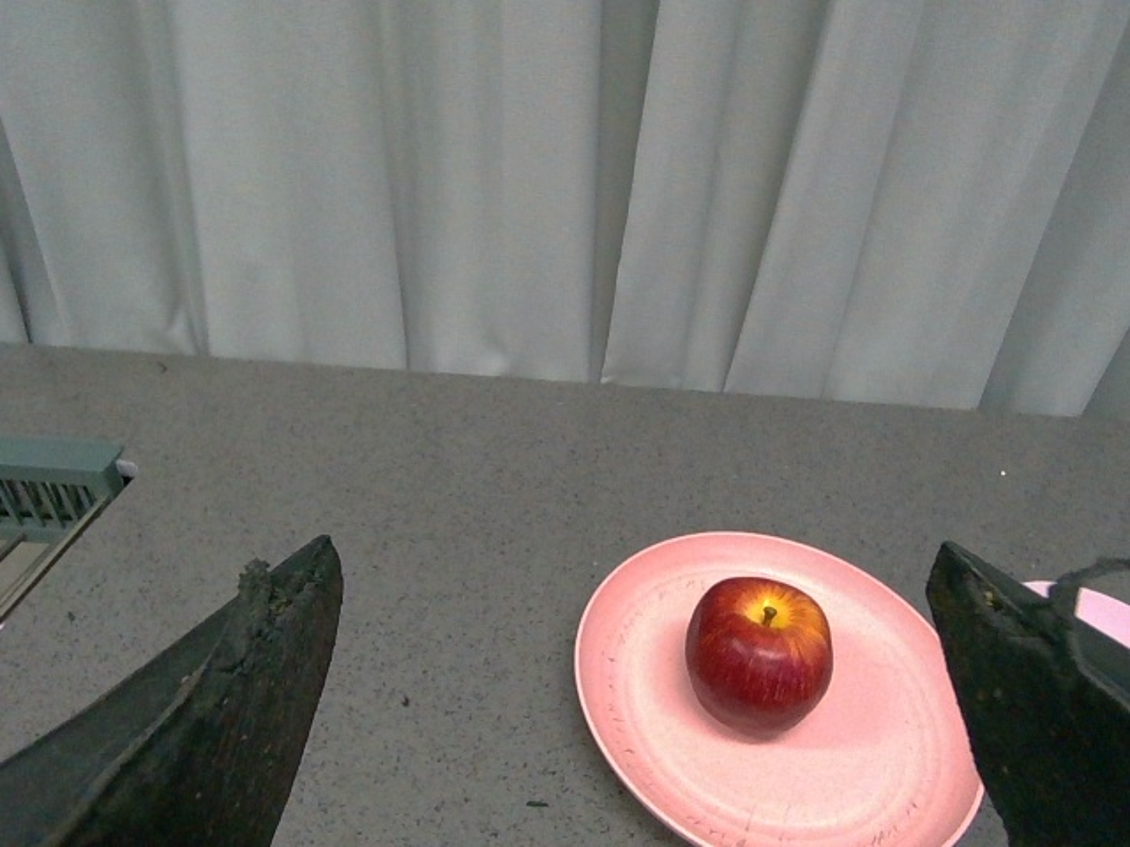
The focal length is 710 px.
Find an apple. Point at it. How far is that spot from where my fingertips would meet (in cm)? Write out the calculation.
Where the fingertips would meet: pixel (634, 562), depth ~ 10.2 cm
Apple: pixel (760, 636), depth ~ 36.1 cm
Forward = object depth - fingertip depth = 36.1 - 10.2 = 25.9 cm
Right of the fingertips ~ 9.1 cm
Down from the fingertips ~ 8.5 cm
Total distance = sqrt(forward**2 + right**2 + down**2) = sqrt(25.9**2 + 9.1**2 + 8.5**2) = 28.7 cm
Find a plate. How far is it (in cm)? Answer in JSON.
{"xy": [876, 768], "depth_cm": 37.6}
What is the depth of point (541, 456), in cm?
61.7
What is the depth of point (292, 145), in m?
0.614
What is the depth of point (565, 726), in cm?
39.6
